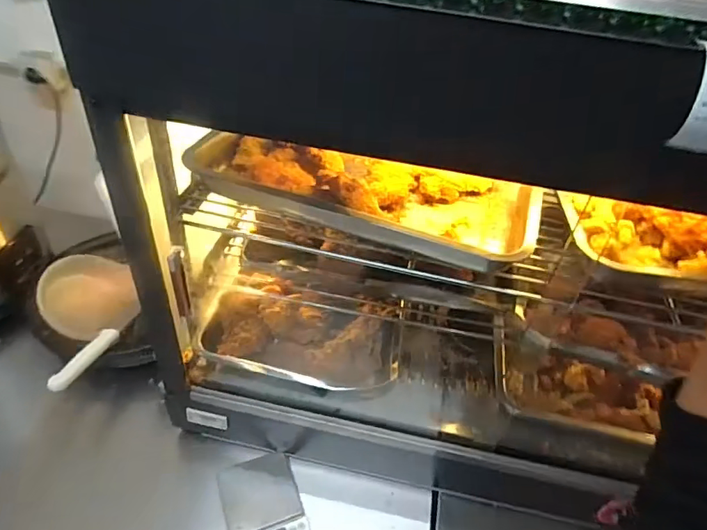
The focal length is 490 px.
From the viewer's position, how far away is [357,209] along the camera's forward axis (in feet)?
1.657

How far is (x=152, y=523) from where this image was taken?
27.84 inches

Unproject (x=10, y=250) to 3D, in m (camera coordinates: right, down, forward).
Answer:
(-0.588, -0.024, 0.841)

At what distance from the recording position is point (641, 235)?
0.569 meters

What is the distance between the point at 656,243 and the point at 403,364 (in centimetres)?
36.0

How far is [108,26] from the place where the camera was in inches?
15.69

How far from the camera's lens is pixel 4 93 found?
1.071 metres

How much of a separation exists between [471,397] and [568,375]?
14.1cm

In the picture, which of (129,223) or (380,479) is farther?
(380,479)

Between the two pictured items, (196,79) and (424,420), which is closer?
(196,79)

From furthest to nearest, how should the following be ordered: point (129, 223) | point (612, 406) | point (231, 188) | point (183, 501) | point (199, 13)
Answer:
point (183, 501) > point (612, 406) > point (231, 188) > point (129, 223) > point (199, 13)

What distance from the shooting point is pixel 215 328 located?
67.4 centimetres

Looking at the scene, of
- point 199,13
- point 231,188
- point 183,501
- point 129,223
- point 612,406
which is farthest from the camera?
point 183,501

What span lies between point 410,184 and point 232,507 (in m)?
0.485

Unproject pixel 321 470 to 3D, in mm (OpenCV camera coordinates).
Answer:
(-49, 310, 738)

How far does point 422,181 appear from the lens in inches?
23.42

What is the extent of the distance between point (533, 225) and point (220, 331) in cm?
42.9

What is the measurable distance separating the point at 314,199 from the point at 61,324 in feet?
1.771

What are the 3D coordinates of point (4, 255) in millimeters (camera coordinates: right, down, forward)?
(-592, -16, 830)

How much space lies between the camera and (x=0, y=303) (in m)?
0.866

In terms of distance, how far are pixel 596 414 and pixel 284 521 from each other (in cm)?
44.1

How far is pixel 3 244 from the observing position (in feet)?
2.724

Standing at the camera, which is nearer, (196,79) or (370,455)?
(196,79)
